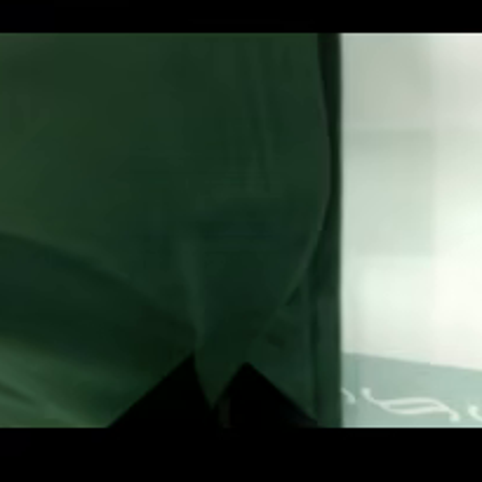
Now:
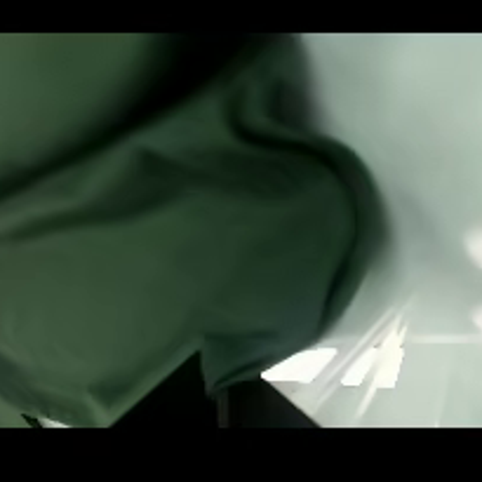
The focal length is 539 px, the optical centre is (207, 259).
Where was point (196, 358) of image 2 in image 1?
on the gripper
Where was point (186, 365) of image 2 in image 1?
on the gripper
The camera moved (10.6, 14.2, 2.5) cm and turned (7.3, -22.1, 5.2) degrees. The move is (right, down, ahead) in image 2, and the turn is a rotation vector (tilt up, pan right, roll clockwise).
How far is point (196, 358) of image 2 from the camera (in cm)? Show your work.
In image 1: it moves with the camera, so can't triangulate
Estimated depth ≈ 18.1 cm
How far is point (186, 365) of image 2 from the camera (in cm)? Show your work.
In image 1: it moves with the camera, so can't triangulate
Estimated depth ≈ 17.5 cm
